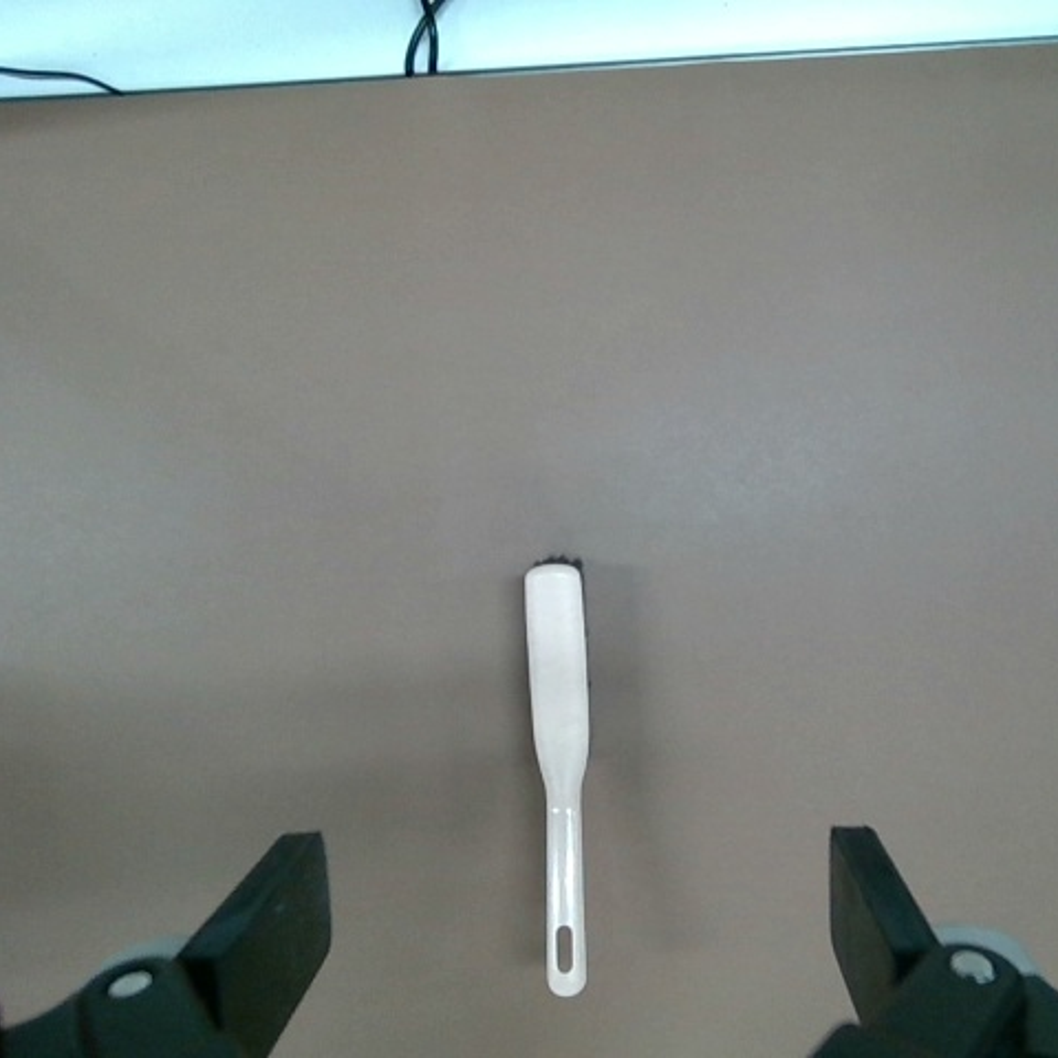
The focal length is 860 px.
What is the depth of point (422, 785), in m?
0.620
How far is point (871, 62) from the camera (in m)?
0.628
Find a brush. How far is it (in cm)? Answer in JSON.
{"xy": [558, 706], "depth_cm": 57.9}
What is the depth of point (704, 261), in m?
0.625
